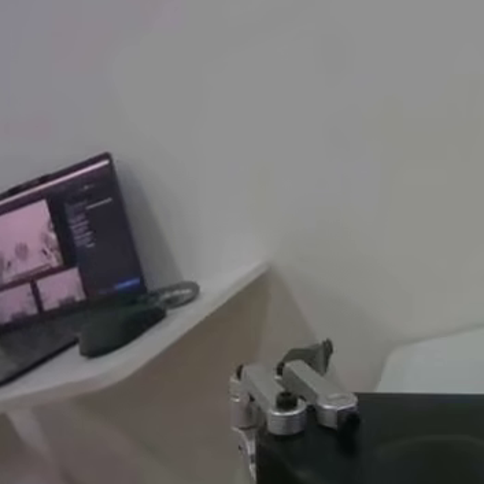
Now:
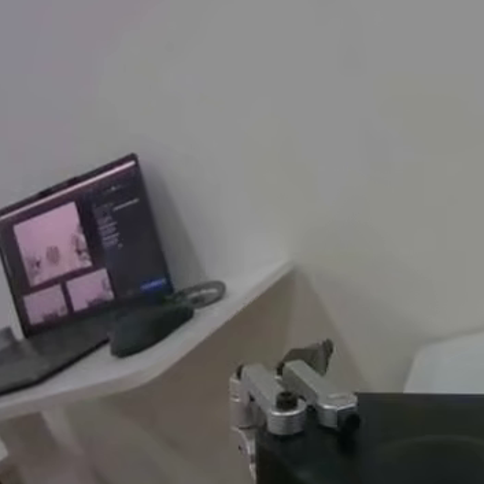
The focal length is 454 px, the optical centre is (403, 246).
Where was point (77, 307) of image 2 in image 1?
[47, 307]
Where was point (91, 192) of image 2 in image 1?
[63, 190]
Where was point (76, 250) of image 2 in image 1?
[46, 248]
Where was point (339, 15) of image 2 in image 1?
[316, 21]
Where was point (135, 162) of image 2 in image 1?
[109, 161]
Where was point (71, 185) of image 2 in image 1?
[43, 183]
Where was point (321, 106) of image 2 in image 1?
[298, 109]
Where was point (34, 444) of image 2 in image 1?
[0, 446]
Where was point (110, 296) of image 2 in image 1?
[81, 296]
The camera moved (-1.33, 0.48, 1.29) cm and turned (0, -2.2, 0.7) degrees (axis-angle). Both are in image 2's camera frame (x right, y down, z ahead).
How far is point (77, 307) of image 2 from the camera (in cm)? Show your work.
Same point in image 1: (47, 307)
Lens distortion: small
With the camera's turn undone = (47, 307) rotated by (0, 2.2, -0.7) degrees = (75, 309)
Disparity in x = 75 − 77 = -2 px, too small to triangulate
Depth by eye ≈ 80.7 cm
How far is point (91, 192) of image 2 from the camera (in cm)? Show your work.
Same point in image 1: (63, 190)
Lens distortion: small
With the camera's turn undone = (63, 190) rotated by (0, 2.2, -0.7) degrees = (89, 195)
Disparity in y = 195 − 192 = 3 px, too small to triangulate
Depth by eye ≈ 79.0 cm
